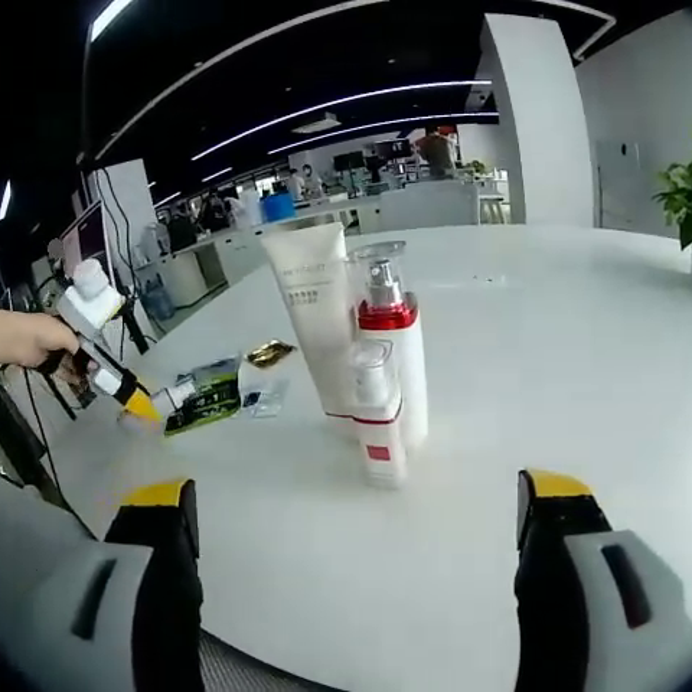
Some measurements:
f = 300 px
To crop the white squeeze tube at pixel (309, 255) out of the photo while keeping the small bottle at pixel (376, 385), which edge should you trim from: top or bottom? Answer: top
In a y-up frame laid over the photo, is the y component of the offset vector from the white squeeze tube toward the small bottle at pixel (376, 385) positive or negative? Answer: negative
